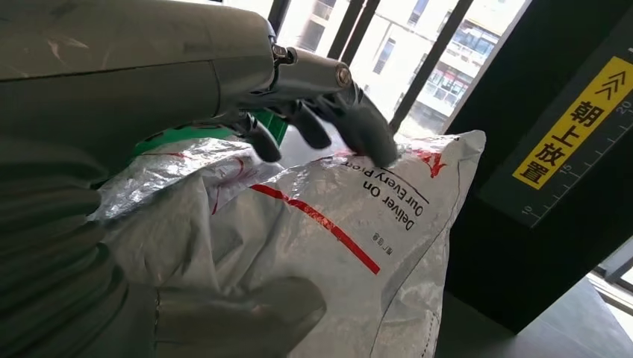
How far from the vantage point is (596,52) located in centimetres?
20.9

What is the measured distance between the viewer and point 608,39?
0.672 feet

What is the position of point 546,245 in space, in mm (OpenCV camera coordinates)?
(189, 52, 262)

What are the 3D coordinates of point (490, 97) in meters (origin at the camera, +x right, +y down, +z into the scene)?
(0.131, -0.063, 0.240)

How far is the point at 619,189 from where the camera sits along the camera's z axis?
230 millimetres

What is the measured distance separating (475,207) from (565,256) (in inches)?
3.13

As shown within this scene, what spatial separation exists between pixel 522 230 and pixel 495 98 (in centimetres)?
11.2

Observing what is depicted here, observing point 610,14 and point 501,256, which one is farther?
point 501,256

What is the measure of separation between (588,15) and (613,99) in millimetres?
58

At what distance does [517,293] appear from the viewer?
0.29 meters

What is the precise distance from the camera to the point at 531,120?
0.23 m

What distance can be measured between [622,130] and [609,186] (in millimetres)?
41

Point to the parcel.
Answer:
(336, 247)

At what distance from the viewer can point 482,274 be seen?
293 mm

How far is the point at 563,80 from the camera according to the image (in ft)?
0.72

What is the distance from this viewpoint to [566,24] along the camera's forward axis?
21.0 centimetres
